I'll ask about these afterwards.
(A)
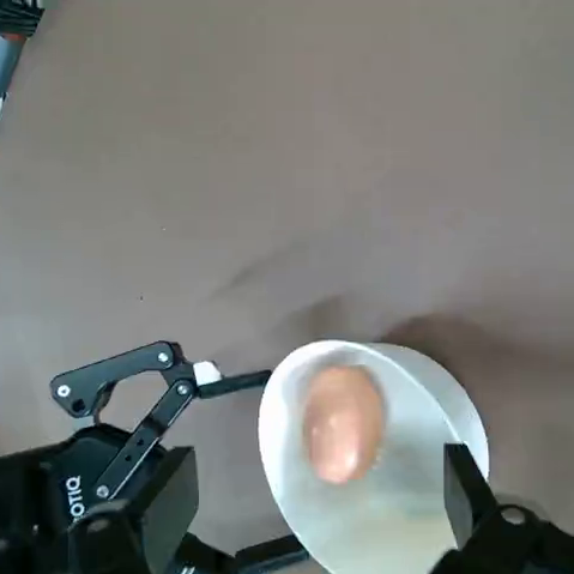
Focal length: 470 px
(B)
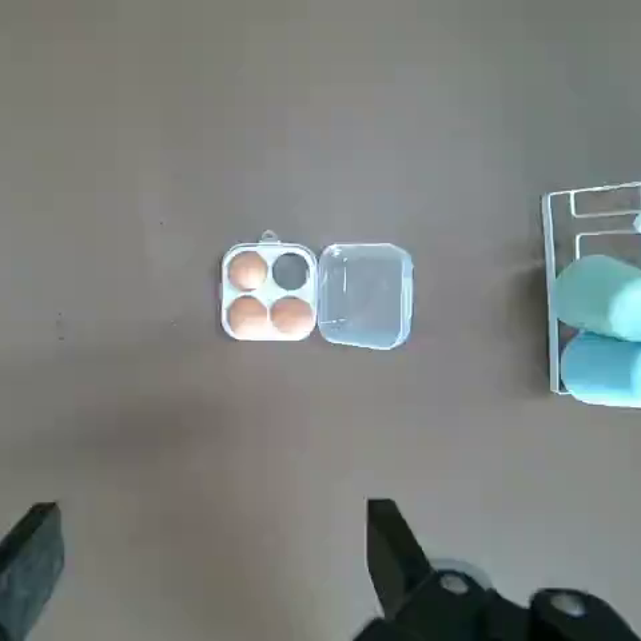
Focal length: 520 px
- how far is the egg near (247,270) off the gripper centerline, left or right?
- right: 0.7 cm
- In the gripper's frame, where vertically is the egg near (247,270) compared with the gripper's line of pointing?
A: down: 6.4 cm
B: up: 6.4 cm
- B: up: 6.4 cm
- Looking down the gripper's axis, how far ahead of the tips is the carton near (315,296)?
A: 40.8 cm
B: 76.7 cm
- A: 40.8 cm
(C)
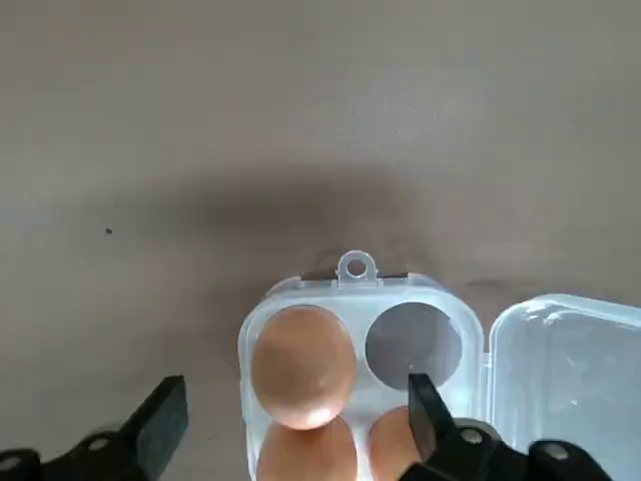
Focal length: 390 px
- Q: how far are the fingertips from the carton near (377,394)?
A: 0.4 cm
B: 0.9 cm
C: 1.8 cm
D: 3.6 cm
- D: 3.6 cm
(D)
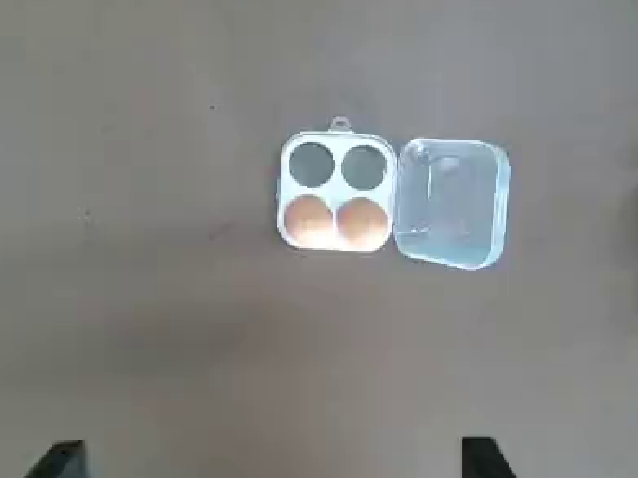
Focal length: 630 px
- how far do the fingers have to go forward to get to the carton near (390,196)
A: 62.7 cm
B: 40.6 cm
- B: 40.6 cm
